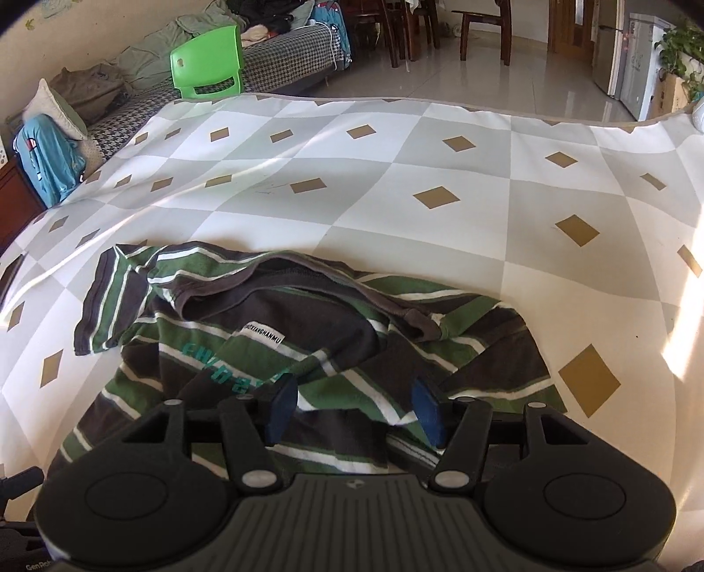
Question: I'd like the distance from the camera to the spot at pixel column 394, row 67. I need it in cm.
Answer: 177.6 centimeters or so.

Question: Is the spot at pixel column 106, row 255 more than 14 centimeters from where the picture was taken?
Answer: Yep.

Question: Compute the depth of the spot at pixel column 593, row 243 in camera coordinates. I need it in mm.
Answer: 276 millimeters, roughly.

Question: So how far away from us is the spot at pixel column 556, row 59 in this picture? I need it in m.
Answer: It's roughly 2.174 meters from the lens.

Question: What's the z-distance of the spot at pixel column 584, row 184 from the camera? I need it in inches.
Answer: Approximately 13.6 inches.

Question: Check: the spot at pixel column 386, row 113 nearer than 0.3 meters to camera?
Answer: Nope.

